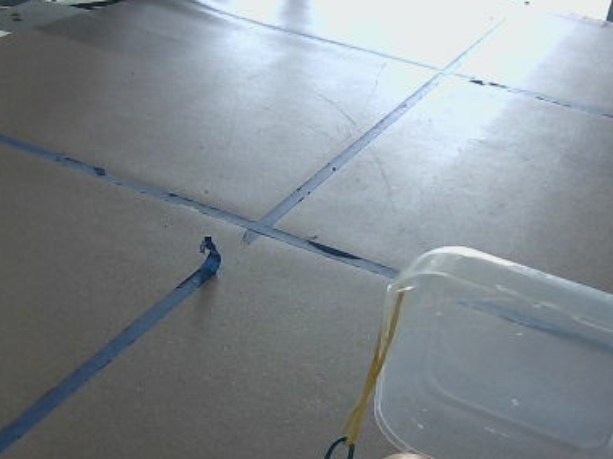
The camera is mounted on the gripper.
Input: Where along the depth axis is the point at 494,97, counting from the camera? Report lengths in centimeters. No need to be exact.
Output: 79 cm
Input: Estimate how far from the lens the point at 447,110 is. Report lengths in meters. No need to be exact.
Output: 0.75 m
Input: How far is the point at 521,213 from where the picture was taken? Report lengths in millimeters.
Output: 577 mm
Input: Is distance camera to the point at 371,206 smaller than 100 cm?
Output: yep
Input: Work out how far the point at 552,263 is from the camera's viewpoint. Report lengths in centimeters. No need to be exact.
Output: 52 cm
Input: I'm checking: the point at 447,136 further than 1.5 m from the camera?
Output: nope
